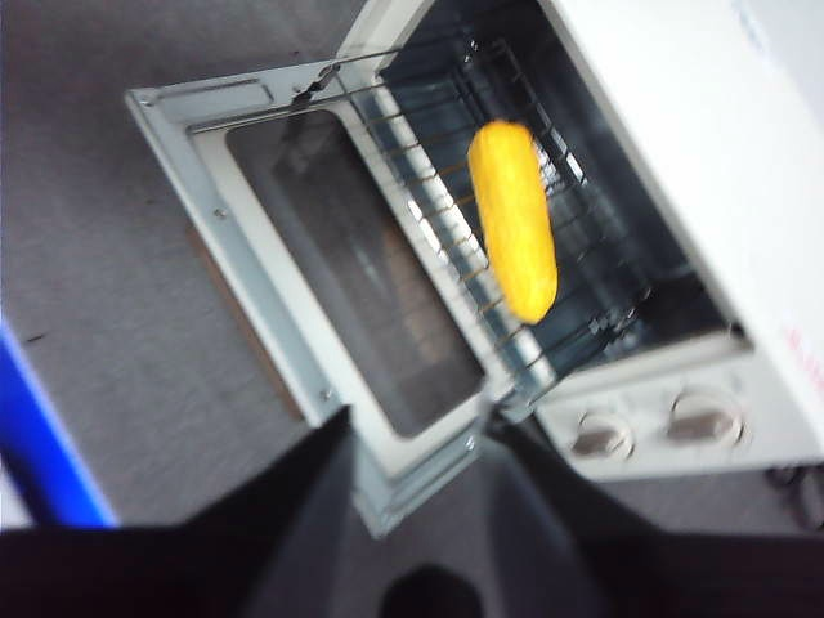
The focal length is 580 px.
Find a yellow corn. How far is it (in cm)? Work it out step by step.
Pixel: (505, 168)
Opposite edges: (494, 121), (537, 321)
Span in pixels = √((537 − 494)² + (321 − 121)²) = 205 px
Physical span ≈ 13.0 cm
Depth = focal length × physical span ÷ span in pixels = 580 × 13.0 ÷ 205 = 36.8 cm
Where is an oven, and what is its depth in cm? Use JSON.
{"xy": [318, 174], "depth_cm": 42.3}
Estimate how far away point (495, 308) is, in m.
0.41
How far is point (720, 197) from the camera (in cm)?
30.4
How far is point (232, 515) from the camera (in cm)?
8.1
